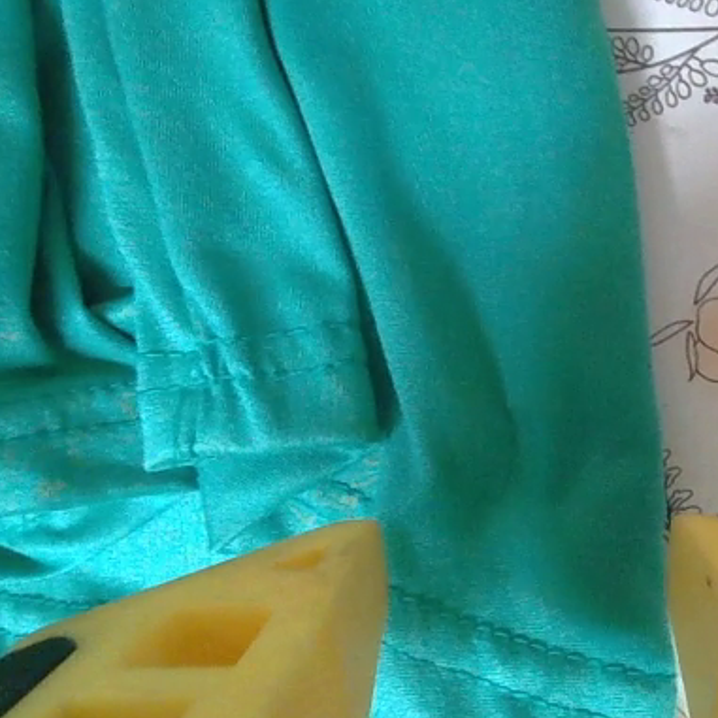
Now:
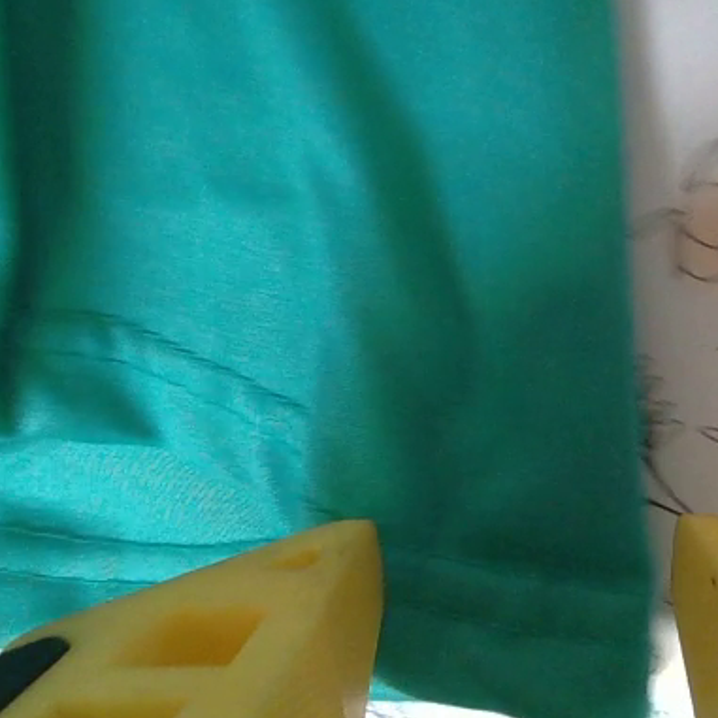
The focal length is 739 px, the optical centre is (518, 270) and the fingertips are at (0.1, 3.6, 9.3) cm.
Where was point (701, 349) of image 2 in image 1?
[716, 443]
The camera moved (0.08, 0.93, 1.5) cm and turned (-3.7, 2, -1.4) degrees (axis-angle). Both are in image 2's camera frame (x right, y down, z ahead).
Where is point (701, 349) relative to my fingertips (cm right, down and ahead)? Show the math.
In image 1: (716, 443)
Lens distortion: small
Corrected for the turn = (716, 443) rotated by (3.7, -2, 1.4) degrees = (683, 396)
Parallax in y = 396 − 349 = 47 px
Pixels from centre = 396 − 270 = 126 px
Depth = (focal length × move down − pixels from centre × move ahead) ÷ parallax = (739 × 0.93 − 126 × 1.5) ÷ 47 = (687.27 − 189) ÷ 47 = 498.27 ÷ 47 = 10.6 cm
Right of the camera = (x − centre x) × depth ÷ focal length = (701 − 518) × 10.6 ÷ 739 = 2.6 cm
Down from the camera = (y − centre y) × depth ÷ focal length = (349 − 270) × 10.6 ÷ 739 = 1.1 cm
From the fingertips = (right, down, depth) − fingertips = (2.6, 1.1, 10.6) − (0.1, 3.6, 9.3) = (2.5, -2.5, 1.3) cm
Between the fingers? no
